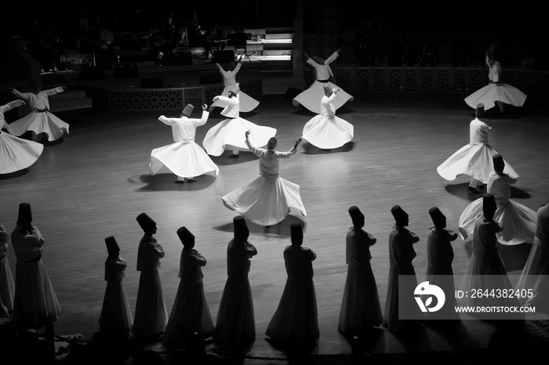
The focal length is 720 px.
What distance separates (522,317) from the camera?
21.8 ft

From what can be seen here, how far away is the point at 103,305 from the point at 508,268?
433 cm

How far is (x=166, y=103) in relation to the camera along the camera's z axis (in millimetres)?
17922

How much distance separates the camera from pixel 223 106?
13.0 m

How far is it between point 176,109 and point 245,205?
30.5 feet

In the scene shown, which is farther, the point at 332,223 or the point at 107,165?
the point at 107,165

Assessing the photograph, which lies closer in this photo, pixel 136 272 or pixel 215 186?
pixel 136 272

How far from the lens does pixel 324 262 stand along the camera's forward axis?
812cm

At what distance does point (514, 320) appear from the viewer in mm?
6586

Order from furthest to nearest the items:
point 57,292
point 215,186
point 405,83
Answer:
point 405,83 → point 215,186 → point 57,292

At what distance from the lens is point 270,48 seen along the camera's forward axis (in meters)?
23.6

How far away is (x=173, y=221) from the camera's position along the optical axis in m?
9.66

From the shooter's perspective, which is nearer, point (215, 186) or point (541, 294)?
point (541, 294)

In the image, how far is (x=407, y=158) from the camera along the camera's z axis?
12.7m

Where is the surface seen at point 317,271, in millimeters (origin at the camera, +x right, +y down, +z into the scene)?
(468, 974, 7871)

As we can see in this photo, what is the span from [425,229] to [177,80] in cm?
1212

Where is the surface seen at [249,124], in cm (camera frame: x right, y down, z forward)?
(-46, -105, 1305)

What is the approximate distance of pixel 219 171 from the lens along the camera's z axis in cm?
1217

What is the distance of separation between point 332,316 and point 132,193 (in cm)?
512

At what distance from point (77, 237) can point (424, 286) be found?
4.66m

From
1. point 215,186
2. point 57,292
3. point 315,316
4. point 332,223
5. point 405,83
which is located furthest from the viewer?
point 405,83

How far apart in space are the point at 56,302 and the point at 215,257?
203cm

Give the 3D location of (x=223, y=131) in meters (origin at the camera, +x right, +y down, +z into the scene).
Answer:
(-0.92, -0.92, 12.85)
